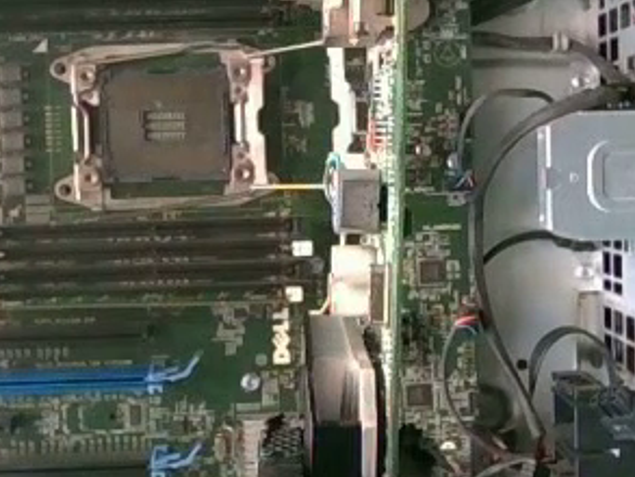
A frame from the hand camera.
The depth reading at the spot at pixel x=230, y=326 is 40.4 cm.
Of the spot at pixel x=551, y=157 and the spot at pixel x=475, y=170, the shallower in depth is the spot at pixel x=551, y=157.
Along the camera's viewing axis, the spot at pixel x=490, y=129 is 40.9 cm out.
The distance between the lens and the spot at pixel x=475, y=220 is 39.9 cm.
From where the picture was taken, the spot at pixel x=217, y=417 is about 40.7 cm away.
